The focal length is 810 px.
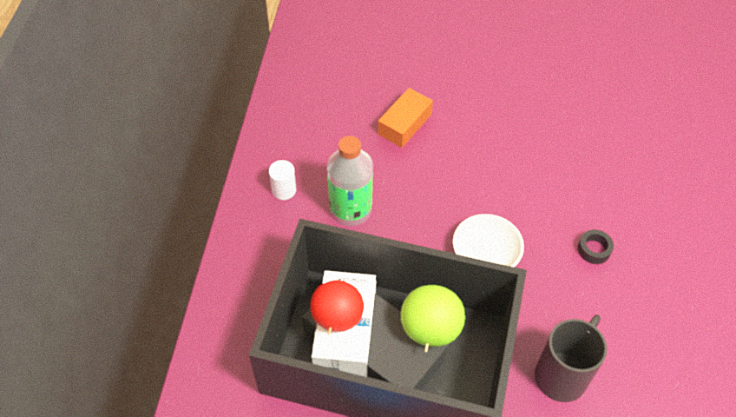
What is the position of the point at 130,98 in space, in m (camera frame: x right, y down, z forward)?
(-0.383, -0.177, 1.308)

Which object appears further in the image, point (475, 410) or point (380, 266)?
point (380, 266)

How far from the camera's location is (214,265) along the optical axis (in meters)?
1.16

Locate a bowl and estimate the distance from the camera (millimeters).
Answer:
(489, 240), 1184 millimeters

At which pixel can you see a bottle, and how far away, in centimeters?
[350, 182], 111.2 centimeters

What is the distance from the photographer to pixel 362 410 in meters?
1.00

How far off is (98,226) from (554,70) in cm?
78.8

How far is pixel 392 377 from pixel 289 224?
0.30m

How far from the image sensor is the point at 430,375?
1.05 meters

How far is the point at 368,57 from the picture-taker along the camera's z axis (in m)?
1.40

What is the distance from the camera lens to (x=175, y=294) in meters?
1.69

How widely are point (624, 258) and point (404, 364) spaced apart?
0.38 m

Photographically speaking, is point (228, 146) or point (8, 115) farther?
point (228, 146)

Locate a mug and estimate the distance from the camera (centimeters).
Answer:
[575,353], 107.1 centimeters

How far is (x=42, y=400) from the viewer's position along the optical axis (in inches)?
44.39

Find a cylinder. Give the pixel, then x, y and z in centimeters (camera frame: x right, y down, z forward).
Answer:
[282, 180], at (-12.5, -4.1, 118.3)

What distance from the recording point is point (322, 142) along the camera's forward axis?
1.29 m

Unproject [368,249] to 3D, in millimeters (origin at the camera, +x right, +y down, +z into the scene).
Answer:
(1, 54, 1064)

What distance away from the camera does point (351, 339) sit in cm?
102.6

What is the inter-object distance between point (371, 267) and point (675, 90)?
0.64 m

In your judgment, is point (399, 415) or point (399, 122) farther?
point (399, 122)
